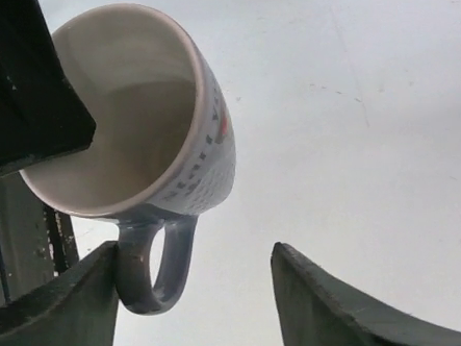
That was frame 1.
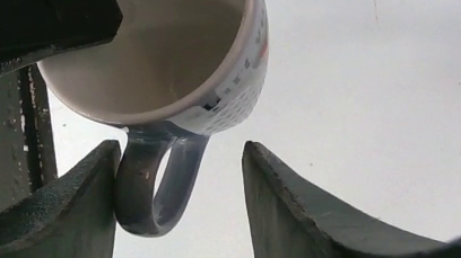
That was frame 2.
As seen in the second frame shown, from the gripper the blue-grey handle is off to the left.
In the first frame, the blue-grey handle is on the left.
